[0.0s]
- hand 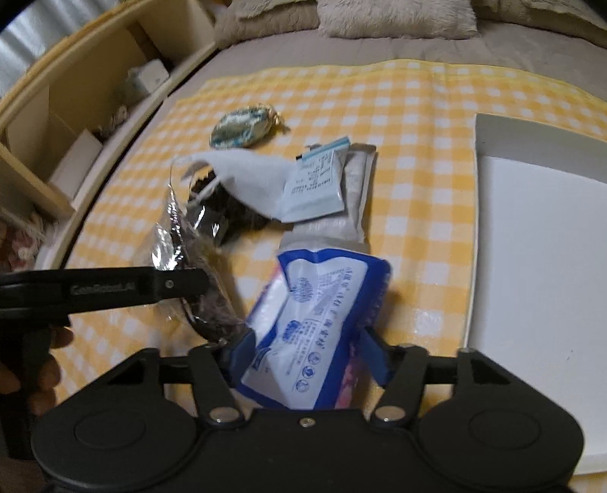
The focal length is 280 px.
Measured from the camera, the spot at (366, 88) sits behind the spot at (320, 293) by 0.193 metres.
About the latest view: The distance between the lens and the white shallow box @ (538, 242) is 0.174 metres.
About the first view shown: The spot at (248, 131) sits 0.324 metres from the camera.
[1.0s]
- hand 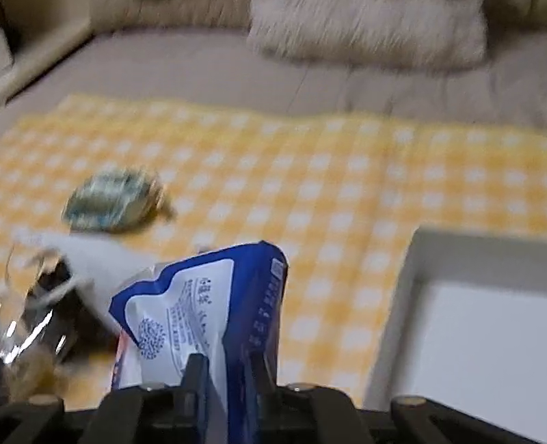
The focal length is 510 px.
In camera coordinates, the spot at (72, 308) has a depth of 0.331 metres.
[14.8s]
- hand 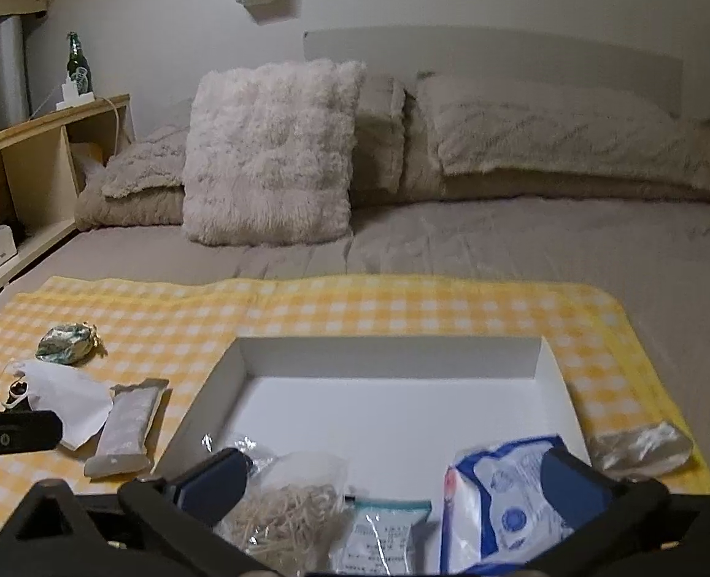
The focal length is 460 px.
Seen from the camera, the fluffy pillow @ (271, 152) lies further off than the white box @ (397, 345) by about 0.348 metres.
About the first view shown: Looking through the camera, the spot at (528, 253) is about 0.175 metres away.
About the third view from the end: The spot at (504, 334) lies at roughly 0.159 metres from the camera.
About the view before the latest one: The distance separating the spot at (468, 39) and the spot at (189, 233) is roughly 0.446 metres.
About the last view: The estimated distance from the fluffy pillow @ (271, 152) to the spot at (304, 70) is 0.181 metres.
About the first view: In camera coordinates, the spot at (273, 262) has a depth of 0.252 metres.
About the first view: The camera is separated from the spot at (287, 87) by 0.403 metres.
